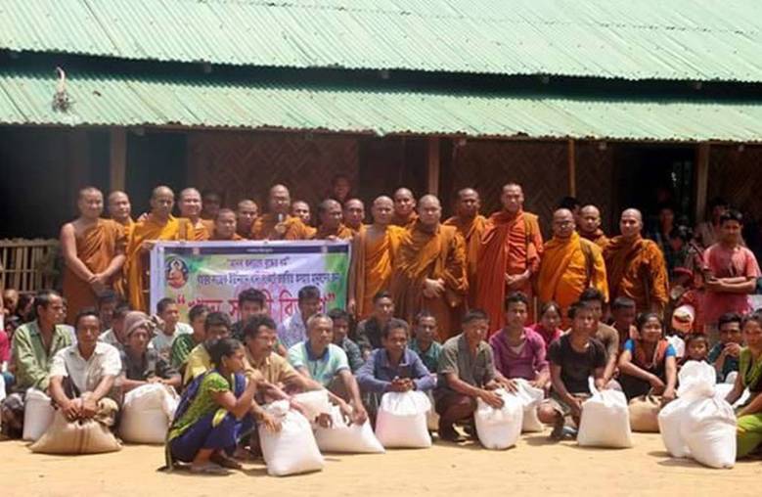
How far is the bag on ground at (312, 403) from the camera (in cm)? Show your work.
Opposite edges: (300, 392), (314, 423)
Physical span ≈ 20.3 cm
Apparent span = √((314 - 300)² + (423 - 392)²) = 34 px
Focal length ≈ 1410 px
Distance = focal length × physical span / apparent span = 1410 × 20.3 / 34 = 841.9 cm
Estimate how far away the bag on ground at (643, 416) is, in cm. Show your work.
Opposite edges: (645, 396), (645, 432)
Physical span ≈ 25.4 cm
Apparent span = 432 - 396 = 36 px
Distance = focal length × physical span / apparent span = 1410 × 25.4 / 36 = 994.8 cm
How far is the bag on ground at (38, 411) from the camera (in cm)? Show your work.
Opposite edges: (33, 388), (30, 442)
Physical span ≈ 33.6 cm
Apparent span = √((33 - 30)² + (442 - 388)²) = 54 px
Distance = focal length × physical span / apparent span = 1410 × 33.6 / 54 = 877.3 cm
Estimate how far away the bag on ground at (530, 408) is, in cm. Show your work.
Opposite edges: (525, 379), (534, 432)
Physical span ≈ 36.0 cm
Apparent span = √((534 - 525)² + (432 - 379)²) = 54 px
Distance = focal length × physical span / apparent span = 1410 × 36.0 / 54 = 940.0 cm
